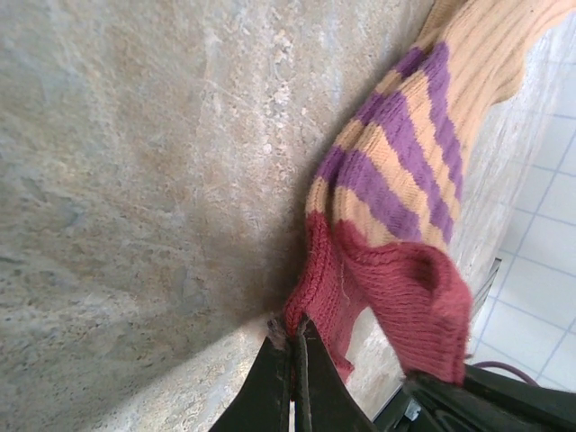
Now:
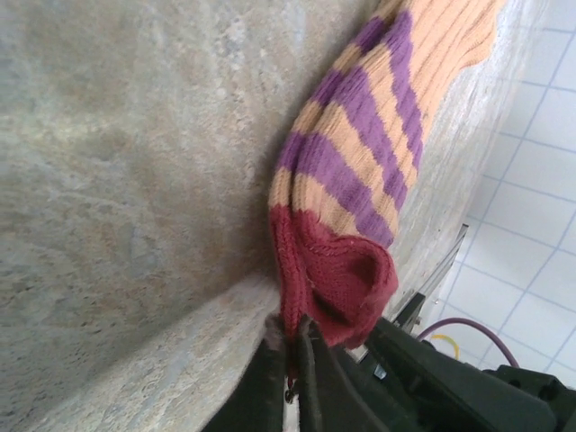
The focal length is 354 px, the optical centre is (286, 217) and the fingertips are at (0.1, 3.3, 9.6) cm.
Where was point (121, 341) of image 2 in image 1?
[168, 374]
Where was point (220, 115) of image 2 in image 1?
[266, 167]
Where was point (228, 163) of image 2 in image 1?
[270, 209]
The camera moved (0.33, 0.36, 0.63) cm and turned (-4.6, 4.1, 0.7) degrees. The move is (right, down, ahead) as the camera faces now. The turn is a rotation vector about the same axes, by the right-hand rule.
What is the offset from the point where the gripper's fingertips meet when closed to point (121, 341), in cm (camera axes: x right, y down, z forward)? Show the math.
In image 1: (168, 374)
Lens distortion: small
With the camera's turn undone = (168, 374) rotated by (4.6, -4.1, -0.7) degrees = (145, 346)
Disparity in x = 145 - 121 = 24 px
Pixels from centre = 145 - 286 = -141 px
Depth = (focal length * move right - pixels from centre * move ahead) / disparity = (354 * 0.33 - (-141) * 0.63) / 24 = (116.82 - (-88.83)) / 24 = 205.65 / 24 = 8.6 cm
Right of the camera = (x - centre x) * depth / focal length = (121 - 286) * 8.6 / 354 = -4.0 cm
Down from the camera = (y - centre y) * depth / focal length = (341 - 217) * 8.6 / 354 = 3.0 cm
From the fingertips = (right, down, depth) - fingertips = (-4.0, 3.0, 8.6) - (0.1, 3.3, 9.6) = (-4.1, -0.3, -1.0) cm
Between the fingers? maybe
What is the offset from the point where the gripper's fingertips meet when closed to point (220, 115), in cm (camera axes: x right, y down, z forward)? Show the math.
In image 1: (266, 167)
Lens distortion: small
With the camera's turn undone = (266, 167) rotated by (4.6, -4.1, -0.7) degrees = (239, 138)
Disparity in y = 138 - 115 = 23 px
Pixels from centre = 138 - 217 = -79 px
Depth = (focal length * move down - pixels from centre * move ahead) / disparity = (354 * 0.36 - (-79) * 0.63) / 23 = (127.44 - (-49.77)) / 23 = 177.21 / 23 = 7.7 cm
Right of the camera = (x - centre x) * depth / focal length = (220 - 286) * 7.7 / 354 = -1.4 cm
Down from the camera = (y - centre y) * depth / focal length = (115 - 217) * 7.7 / 354 = -2.2 cm
From the fingertips = (right, down, depth) - fingertips = (-1.4, -2.2, 7.7) - (0.1, 3.3, 9.6) = (-1.5, -5.5, -1.9) cm
Between the fingers? no
